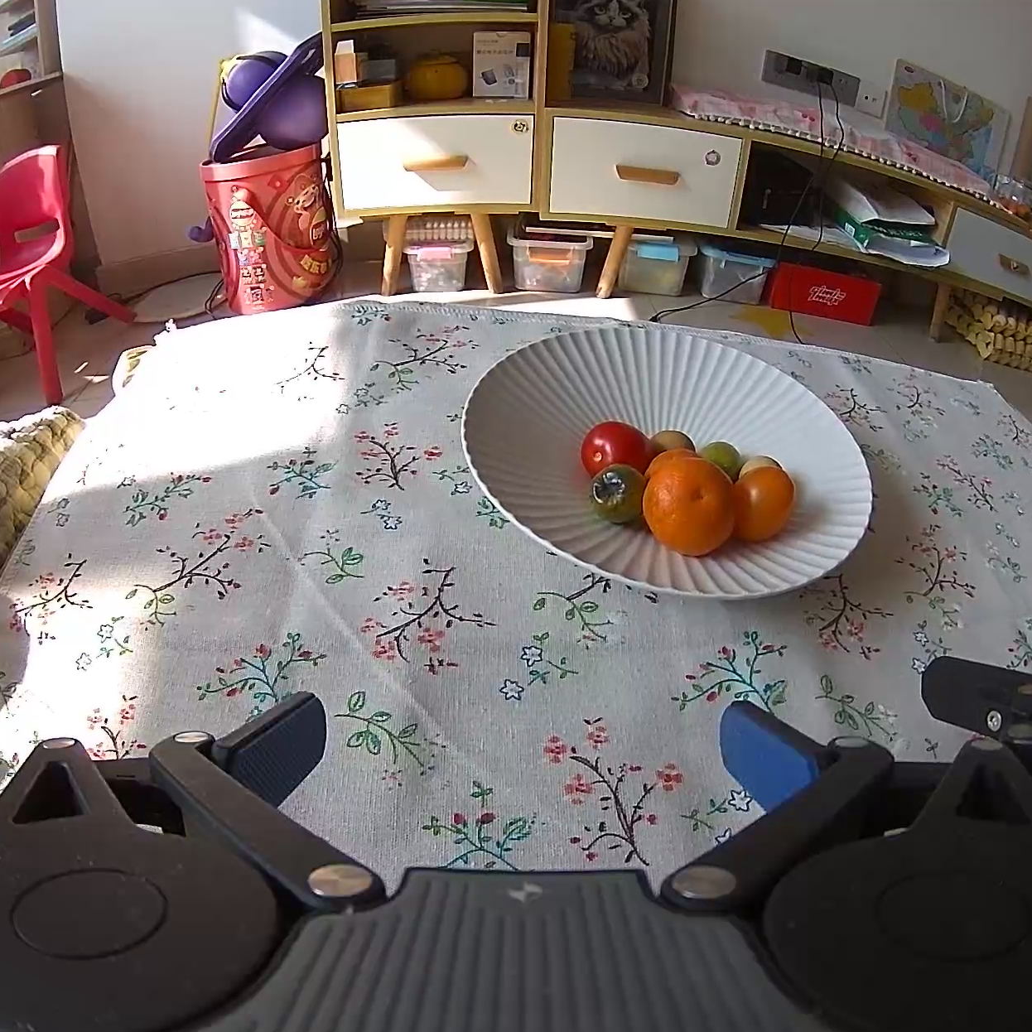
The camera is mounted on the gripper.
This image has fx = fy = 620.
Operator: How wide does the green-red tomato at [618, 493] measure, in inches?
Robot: 1 in
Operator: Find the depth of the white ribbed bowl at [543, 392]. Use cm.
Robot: 33 cm
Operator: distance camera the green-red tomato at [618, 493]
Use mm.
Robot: 268 mm
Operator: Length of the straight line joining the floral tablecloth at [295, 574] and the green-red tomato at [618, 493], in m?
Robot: 0.15 m
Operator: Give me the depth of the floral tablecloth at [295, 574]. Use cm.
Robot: 28 cm
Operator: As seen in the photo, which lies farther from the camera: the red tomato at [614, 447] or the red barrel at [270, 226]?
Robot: the red barrel
